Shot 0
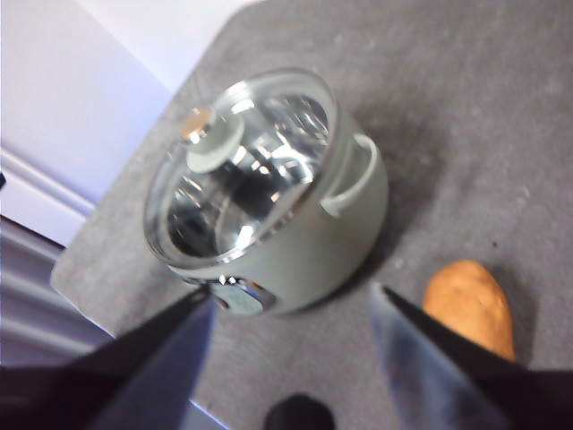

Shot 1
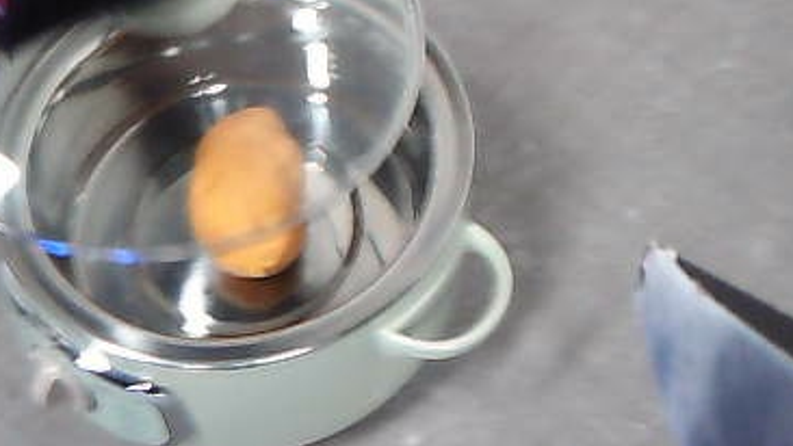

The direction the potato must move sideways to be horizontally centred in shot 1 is right.
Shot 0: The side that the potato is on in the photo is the right.
